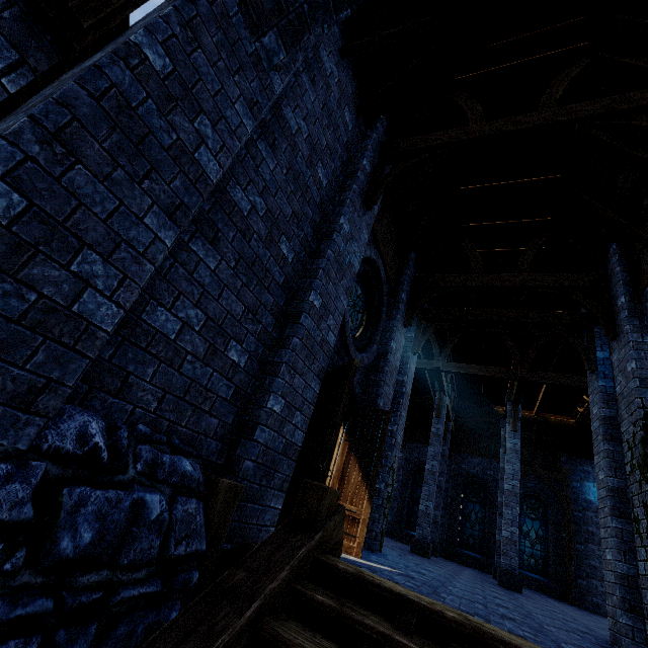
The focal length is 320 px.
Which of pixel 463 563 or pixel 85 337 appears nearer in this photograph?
pixel 85 337

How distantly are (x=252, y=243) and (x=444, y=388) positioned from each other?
1354 cm

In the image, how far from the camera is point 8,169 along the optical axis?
1.59m

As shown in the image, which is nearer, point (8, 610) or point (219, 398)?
point (8, 610)

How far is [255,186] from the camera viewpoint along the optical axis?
3623 mm

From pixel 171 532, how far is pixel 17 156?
2480 mm

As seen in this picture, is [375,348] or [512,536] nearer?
[375,348]

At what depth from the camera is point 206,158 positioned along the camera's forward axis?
8.66 ft

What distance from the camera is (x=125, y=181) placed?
82.1 inches

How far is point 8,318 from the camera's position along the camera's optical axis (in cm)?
162

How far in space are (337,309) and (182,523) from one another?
3360 millimetres

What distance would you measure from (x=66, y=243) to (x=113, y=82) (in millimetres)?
1059

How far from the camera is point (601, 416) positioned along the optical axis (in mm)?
7352

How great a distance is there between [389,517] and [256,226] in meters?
21.8

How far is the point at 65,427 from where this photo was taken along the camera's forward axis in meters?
1.95

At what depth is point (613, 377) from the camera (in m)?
7.63

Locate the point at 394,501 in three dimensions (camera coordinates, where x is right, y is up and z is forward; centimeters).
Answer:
(449, -1133, 2066)

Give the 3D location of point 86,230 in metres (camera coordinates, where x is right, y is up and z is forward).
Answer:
(-1.40, 0.55, 1.91)

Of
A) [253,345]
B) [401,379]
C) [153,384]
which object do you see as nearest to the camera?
[153,384]

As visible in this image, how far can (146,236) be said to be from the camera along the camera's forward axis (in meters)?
2.23

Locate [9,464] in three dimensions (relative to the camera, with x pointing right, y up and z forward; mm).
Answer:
(-1563, -697, 1611)

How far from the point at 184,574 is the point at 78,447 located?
4.30ft

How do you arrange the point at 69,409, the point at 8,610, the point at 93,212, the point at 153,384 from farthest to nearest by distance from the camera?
the point at 153,384, the point at 69,409, the point at 93,212, the point at 8,610
